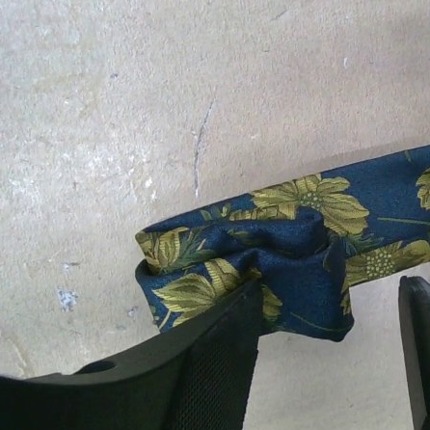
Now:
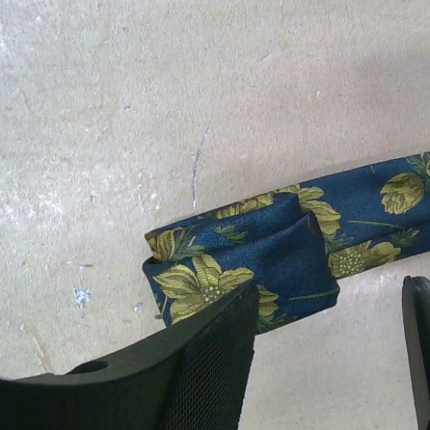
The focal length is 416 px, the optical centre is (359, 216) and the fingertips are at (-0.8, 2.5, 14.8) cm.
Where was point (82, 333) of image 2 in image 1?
[69, 340]
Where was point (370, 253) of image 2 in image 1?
[402, 252]
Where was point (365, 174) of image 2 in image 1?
[399, 161]
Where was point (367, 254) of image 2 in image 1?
[399, 254]
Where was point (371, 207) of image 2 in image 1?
[405, 202]
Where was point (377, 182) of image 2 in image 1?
[413, 172]
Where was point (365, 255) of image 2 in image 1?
[397, 255]
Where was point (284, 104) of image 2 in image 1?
[304, 73]
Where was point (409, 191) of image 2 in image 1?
out of view
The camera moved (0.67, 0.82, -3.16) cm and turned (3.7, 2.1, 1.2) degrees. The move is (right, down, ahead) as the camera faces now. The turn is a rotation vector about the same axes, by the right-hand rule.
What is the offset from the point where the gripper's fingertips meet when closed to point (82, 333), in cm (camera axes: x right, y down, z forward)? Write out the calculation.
In image 1: (69, 340)
Lens distortion: small
Corrected for the turn = (69, 340) rotated by (-3.7, -2.1, -1.2) degrees = (42, 380)
Parallax in y = 380 − 333 = 47 px
Pixels from centre = 380 − 216 = 164 px
Depth = (focal length × move down − pixels from centre × move ahead) / parallax = (416 × 0.82 − 164 × (-3.16)) / 47 = (341.12 − (-518.24)) / 47 = 859.36 / 47 = 18.3 cm
Right of the camera ≈ -12.4 cm
Down from the camera ≈ 5.2 cm
From the fingertips = (right, down, depth) − fingertips = (-12.4, 5.2, 18.3) − (-0.8, 2.5, 14.8) = (-11.6, 2.7, 3.5) cm
If I closed now, would that point be between the fingertips? no
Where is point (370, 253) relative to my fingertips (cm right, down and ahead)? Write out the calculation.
In image 1: (402, 252)
Lens distortion: small
Corrected for the turn = (402, 252) rotated by (-3.7, -2.1, -1.2) degrees = (388, 278)
Parallax in y = 278 − 253 = 25 px
Pixels from centre = 278 − 216 = 62 px
Depth = (focal length × move down − pixels from centre × move ahead) / parallax = (416 × 0.82 − 62 × (-3.16)) / 25 = (341.12 − (-195.92)) / 25 = 537.04 / 25 = 21.5 cm
Right of the camera = (x − centre x) × depth / focal length = (370 − 359) × 21.5 / 416 = 0.6 cm
Down from the camera = (y − centre y) × depth / focal length = (253 − 216) × 21.5 / 416 = 1.9 cm
From the fingertips = (right, down, depth) − fingertips = (0.6, 1.9, 21.5) − (-0.8, 2.5, 14.8) = (1.4, -0.6, 6.7) cm
If I closed now, would that point be between the fingertips? no
